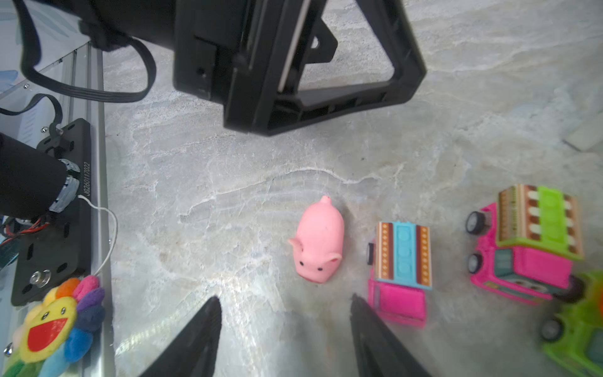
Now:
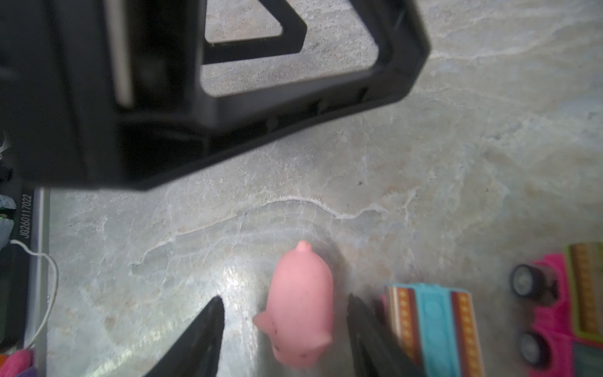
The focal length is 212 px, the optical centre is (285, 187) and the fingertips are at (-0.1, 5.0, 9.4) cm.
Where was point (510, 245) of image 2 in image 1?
[468, 202]
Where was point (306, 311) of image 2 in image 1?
[324, 240]
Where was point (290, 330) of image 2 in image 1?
[312, 252]
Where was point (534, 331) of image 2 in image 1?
[476, 252]
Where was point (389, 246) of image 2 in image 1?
[382, 202]
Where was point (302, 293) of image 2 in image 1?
[323, 228]
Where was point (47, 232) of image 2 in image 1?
[105, 192]
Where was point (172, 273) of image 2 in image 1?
[214, 221]
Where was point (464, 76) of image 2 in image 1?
[445, 84]
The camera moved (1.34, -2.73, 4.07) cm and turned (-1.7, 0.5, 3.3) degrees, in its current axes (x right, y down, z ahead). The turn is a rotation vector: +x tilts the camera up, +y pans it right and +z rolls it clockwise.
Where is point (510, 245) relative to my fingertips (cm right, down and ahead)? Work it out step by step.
In image 1: (468, 202)
Lens distortion: small
With the camera's turn undone = (468, 202) rotated by (1.7, -0.5, -3.3) degrees = (465, 185)
Shift in y = 185 − 245 = -60 px
Pixels from centre = 185 − 187 = -2 px
Depth = (focal length × move down − pixels from centre × move ahead) ÷ shift = (212 × (-2.73) − (-2) × 4.07) ÷ (-60) = (-578.76 − (-8.14)) ÷ (-60) = -570.62 ÷ (-60) = 9.5 cm
Right of the camera ≈ 10.2 cm
Down from the camera ≈ 2.4 cm
Offset = (right, down, depth) − fingertips = (10.2, 2.4, 9.5) − (-0.1, 5.0, 9.4) = (10.3, -2.6, 0.1) cm
If I closed now, would that point be between the fingertips? no
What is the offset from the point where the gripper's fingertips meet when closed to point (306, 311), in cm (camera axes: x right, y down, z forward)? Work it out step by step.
In image 1: (324, 240)
Lens distortion: small
With the camera's turn undone = (324, 240) rotated by (1.7, -0.5, -3.3) degrees = (325, 231)
Shift in y = 231 − 311 = -80 px
Pixels from centre = 231 − 187 = 44 px
Depth = (focal length × move down − pixels from centre × move ahead) ÷ shift = (212 × (-2.73) − 44 × 4.07) ÷ (-80) = (-578.76 − 179.08) ÷ (-80) = -757.84 ÷ (-80) = 9.5 cm
Right of the camera ≈ 0.9 cm
Down from the camera ≈ 5.2 cm
Offset = (right, down, depth) − fingertips = (0.9, 5.2, 9.5) − (-0.1, 5.0, 9.4) = (1.0, 0.2, 0.1) cm
If I closed now, would that point be between the fingertips? yes
